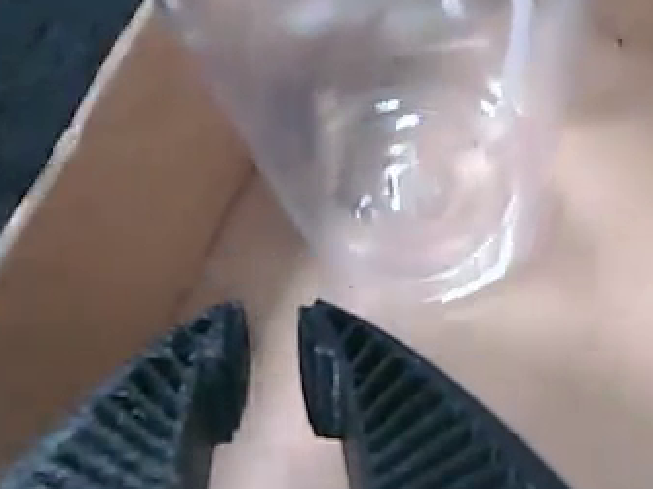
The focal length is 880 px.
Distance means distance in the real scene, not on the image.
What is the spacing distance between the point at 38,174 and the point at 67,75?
0.067ft

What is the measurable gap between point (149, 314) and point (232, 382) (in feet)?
0.111

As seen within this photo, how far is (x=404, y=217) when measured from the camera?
5.98 inches

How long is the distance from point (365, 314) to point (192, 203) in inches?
1.37

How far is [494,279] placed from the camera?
0.148 meters

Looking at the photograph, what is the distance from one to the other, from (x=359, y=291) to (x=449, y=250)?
0.055 ft

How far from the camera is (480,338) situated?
145 mm

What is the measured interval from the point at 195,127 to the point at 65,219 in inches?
1.17

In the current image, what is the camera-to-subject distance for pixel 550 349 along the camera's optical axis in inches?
5.63

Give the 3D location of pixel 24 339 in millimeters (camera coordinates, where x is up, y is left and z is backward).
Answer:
(-13, 41, -122)

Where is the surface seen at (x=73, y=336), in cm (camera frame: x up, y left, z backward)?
(-1.4, 3.8, -13.2)

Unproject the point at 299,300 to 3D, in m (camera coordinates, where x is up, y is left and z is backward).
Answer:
(-0.010, 0.005, -0.154)

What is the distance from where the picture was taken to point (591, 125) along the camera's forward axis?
152mm

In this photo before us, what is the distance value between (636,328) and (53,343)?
9.0cm

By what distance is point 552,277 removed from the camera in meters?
0.146

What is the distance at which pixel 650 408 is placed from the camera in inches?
5.44

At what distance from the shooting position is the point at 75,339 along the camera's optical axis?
13.3 cm

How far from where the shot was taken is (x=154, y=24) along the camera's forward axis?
12.4 cm
